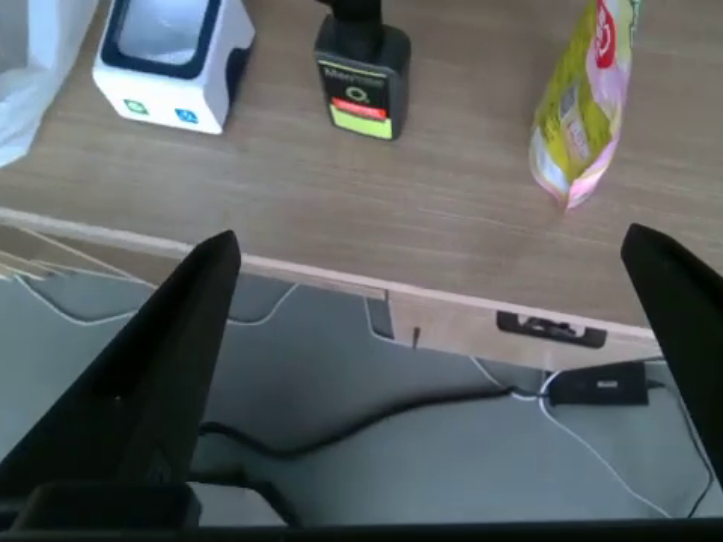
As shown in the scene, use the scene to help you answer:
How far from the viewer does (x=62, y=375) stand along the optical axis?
96.9 cm

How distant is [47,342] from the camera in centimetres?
98.2

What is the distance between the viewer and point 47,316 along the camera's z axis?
0.991 m

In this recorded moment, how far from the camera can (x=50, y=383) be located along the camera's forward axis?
0.967 metres
